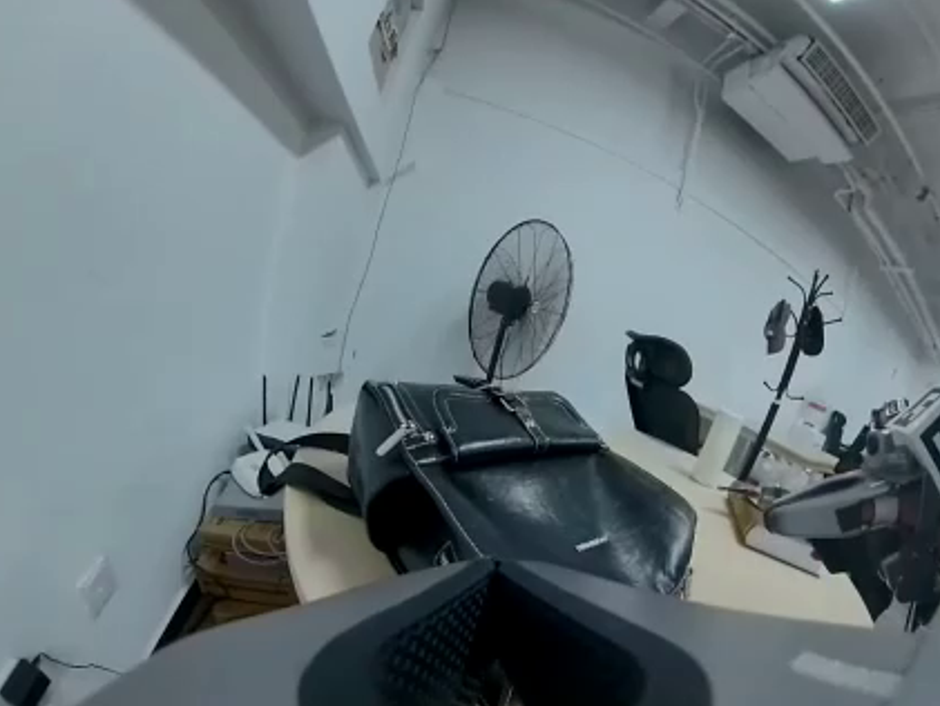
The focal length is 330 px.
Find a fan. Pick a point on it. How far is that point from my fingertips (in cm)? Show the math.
Where the fingertips would meet: at (511, 555), depth ~ 11.0 cm
Fan: at (523, 280), depth ~ 159.4 cm
Forward = object depth - fingertip depth = 159.4 - 11.0 = 148.4 cm
Right of the fingertips ~ 16.3 cm
Down from the fingertips ~ -64.9 cm
Distance = sqrt(forward**2 + right**2 + down**2) = sqrt(148.4**2 + 16.3**2 + (-64.9)**2) = 162.8 cm
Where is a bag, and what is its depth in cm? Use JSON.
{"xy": [454, 474], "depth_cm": 26.2}
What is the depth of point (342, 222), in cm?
130.7
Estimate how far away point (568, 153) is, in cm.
161.4
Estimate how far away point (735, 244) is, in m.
1.926
